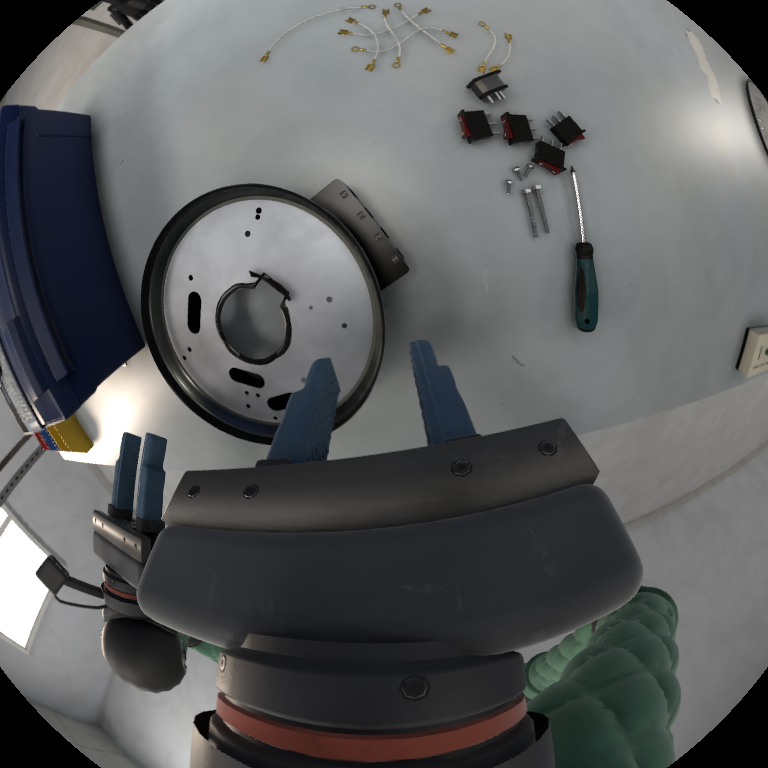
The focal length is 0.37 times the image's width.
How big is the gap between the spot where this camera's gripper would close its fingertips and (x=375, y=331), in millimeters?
84

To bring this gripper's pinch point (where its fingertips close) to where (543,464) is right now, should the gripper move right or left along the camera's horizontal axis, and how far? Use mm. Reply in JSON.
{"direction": "right", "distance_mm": 40}

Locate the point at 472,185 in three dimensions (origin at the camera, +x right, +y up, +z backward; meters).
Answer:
(0.079, 0.177, -0.206)

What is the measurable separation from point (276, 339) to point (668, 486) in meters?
3.215

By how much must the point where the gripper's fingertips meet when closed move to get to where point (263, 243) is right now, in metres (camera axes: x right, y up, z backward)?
(-0.089, 0.101, -0.042)

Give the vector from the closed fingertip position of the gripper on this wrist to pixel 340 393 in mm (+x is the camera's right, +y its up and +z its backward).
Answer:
(-34, -19, -111)

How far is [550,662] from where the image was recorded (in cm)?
31.1

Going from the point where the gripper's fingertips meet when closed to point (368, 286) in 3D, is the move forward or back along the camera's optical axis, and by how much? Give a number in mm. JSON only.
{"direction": "forward", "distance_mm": 59}

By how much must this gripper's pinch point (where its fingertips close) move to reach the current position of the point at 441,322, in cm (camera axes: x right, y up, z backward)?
(6.3, 5.1, -12.5)

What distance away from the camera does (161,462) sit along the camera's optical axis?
190 mm

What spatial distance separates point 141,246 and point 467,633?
0.424 m

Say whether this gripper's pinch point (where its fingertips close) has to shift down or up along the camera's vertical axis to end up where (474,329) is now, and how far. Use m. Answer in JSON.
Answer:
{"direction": "up", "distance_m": 0.045}

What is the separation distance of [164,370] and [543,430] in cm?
32.1

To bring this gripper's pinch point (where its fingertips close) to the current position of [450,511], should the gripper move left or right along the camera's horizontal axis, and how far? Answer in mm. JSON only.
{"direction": "right", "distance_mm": 18}

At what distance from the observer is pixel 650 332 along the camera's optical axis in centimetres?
25.6

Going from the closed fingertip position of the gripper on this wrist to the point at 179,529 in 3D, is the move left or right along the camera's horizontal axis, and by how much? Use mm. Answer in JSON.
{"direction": "left", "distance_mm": 46}

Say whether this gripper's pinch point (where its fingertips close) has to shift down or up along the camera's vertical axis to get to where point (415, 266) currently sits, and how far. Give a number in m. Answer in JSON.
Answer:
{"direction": "up", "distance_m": 0.099}

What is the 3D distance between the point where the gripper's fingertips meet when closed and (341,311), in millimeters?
90

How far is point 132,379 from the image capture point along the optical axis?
338 millimetres

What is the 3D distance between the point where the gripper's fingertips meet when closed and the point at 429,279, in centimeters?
14.4
